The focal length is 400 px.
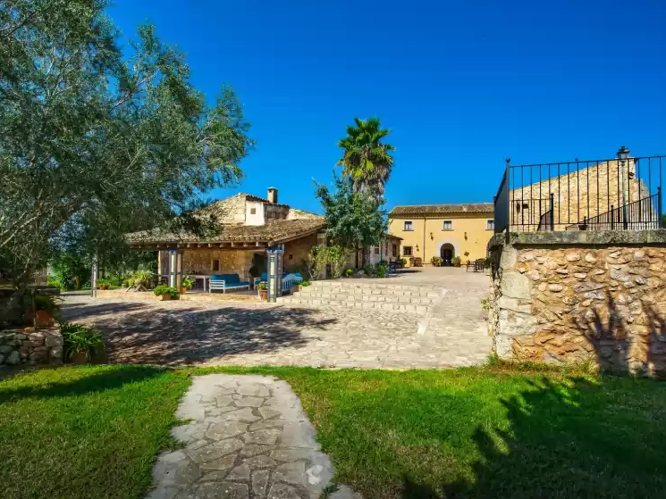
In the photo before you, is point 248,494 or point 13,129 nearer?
point 248,494

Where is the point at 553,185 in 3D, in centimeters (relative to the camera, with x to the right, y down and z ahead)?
(1172, -342, 2167)

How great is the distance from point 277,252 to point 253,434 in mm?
13055

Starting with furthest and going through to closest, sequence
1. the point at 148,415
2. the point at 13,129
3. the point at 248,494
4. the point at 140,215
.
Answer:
the point at 140,215 > the point at 13,129 > the point at 148,415 > the point at 248,494

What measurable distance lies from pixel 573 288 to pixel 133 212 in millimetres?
6560

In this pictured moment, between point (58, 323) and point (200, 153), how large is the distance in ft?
14.0

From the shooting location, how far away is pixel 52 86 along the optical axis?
17.7 feet

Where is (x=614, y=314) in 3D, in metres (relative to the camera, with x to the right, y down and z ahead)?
(3.70, 0.86, 5.40)

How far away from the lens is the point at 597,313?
5460 millimetres

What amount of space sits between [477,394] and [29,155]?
6405 mm

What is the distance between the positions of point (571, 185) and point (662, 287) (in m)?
19.2

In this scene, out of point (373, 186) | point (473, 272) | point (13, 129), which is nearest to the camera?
point (13, 129)

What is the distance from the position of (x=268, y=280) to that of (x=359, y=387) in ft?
38.8

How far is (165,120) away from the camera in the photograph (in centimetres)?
640

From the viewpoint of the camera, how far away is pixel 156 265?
23667 mm

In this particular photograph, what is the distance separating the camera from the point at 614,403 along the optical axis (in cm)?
439

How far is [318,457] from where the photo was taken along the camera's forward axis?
331 centimetres

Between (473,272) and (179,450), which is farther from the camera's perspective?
(473,272)

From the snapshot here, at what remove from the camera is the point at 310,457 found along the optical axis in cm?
331

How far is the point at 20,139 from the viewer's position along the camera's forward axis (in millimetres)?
4999

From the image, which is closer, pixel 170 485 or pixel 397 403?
pixel 170 485

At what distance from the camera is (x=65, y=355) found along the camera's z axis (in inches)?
264

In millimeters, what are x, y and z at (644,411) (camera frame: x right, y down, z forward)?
(3124, 1633, 4115)
